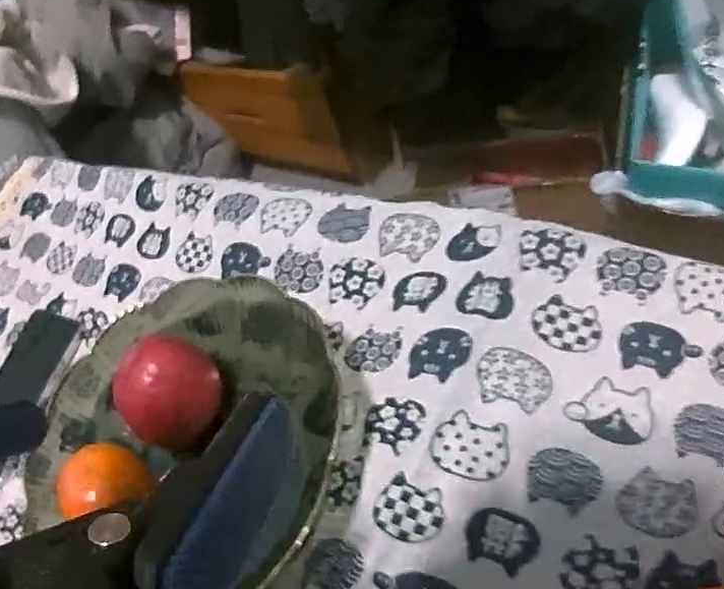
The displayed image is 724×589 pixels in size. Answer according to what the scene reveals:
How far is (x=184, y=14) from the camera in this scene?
102.2 cm

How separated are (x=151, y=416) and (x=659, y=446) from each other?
11.81 inches

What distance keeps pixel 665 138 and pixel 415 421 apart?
350mm

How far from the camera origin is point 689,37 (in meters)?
0.441

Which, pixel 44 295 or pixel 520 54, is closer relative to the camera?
pixel 44 295

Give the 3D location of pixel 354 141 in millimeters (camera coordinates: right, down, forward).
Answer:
(-16, -237, 967)

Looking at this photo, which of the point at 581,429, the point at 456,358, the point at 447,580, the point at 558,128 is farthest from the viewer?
the point at 558,128

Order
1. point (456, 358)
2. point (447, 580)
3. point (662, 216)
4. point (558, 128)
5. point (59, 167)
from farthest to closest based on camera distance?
point (558, 128)
point (59, 167)
point (662, 216)
point (456, 358)
point (447, 580)

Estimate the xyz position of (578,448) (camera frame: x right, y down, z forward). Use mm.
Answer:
(112, 84, 316)

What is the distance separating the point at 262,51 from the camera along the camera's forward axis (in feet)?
2.348

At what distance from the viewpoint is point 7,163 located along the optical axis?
0.661 meters

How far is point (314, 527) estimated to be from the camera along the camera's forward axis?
1.062 ft

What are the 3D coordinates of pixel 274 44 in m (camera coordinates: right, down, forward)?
(-0.114, -0.290, 0.701)

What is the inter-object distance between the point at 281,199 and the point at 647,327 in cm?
28.9

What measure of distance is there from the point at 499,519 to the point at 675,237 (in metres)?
0.305

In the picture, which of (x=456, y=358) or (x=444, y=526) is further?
(x=456, y=358)

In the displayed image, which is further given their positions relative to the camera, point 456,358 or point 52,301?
point 52,301

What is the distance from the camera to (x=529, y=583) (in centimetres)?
28.4

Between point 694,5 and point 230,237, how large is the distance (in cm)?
42.1

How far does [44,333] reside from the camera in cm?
51.4

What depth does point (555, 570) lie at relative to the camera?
28.5cm

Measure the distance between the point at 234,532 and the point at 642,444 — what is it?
10.84 inches

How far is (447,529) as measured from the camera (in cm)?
30.1
